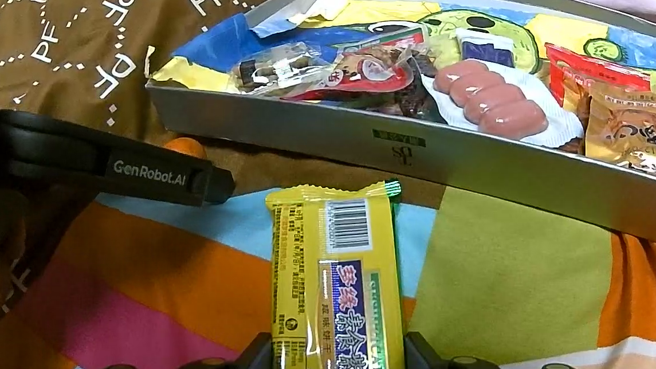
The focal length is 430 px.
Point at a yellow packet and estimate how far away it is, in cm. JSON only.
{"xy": [336, 314], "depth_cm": 13.6}
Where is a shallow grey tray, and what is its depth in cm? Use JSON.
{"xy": [370, 143], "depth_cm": 18.3}
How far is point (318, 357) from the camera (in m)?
0.129
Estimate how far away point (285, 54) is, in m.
0.232
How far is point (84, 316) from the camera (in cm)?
17.1
